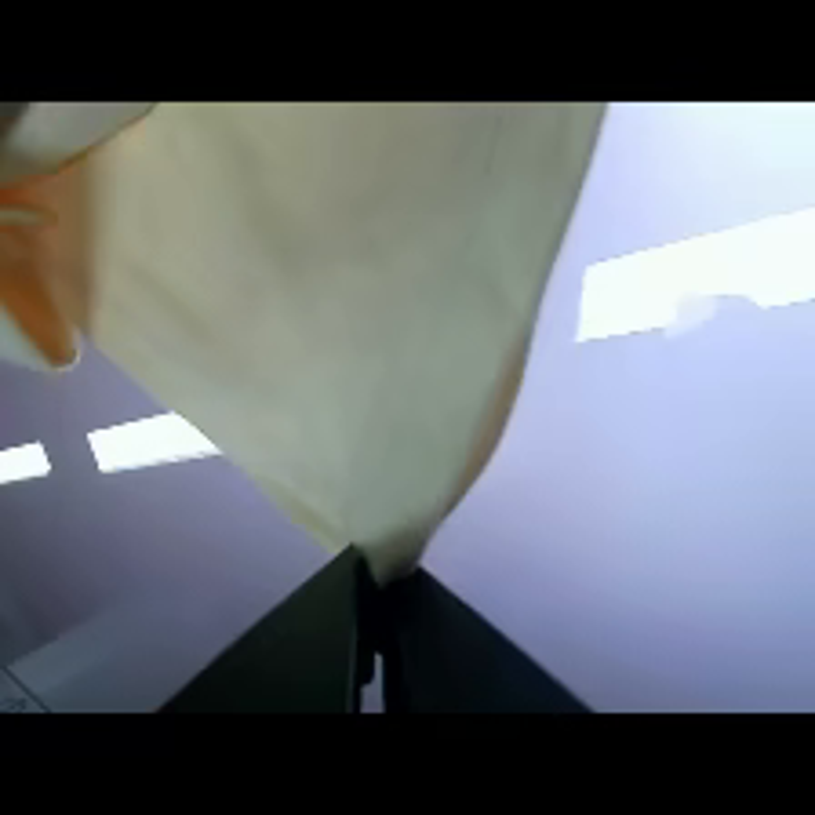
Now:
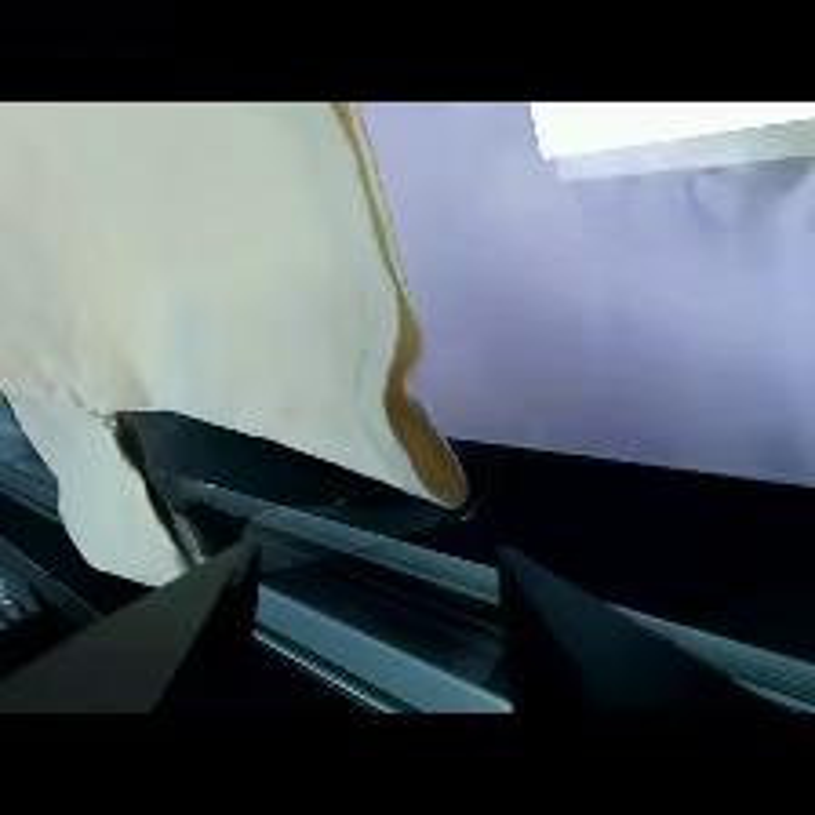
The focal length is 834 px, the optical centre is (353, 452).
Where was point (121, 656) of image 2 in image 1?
on the gripper
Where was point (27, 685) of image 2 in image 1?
on the gripper
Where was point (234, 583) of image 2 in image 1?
on the gripper
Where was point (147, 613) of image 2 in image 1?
on the gripper
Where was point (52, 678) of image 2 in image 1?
on the gripper
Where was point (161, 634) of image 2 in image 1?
on the gripper
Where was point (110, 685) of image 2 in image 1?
on the gripper
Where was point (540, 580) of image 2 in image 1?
on the gripper
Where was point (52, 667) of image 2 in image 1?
on the gripper
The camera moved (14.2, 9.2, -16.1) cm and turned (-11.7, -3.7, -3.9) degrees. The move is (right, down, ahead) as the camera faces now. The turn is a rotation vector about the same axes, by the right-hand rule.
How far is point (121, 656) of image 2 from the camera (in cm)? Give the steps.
Match in image 1: it moves with the camera, so can't triangulate
Depth ≈ 13.5 cm
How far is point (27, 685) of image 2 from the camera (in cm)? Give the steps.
Match in image 1: it moves with the camera, so can't triangulate
Depth ≈ 12.7 cm
